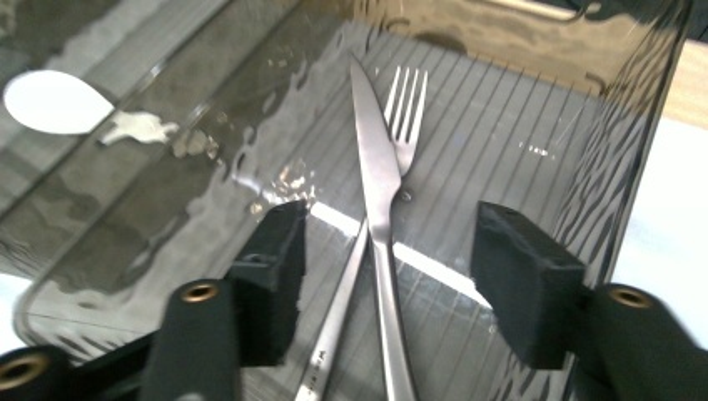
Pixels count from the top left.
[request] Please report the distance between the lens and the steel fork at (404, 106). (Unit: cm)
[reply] 22.8 cm
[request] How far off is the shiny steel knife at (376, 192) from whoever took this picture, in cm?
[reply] 19.5 cm
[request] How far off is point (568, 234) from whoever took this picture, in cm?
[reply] 15.5 cm
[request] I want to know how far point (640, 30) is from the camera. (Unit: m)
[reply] 0.188 m
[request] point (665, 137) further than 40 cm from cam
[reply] no
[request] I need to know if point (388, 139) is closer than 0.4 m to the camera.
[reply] yes
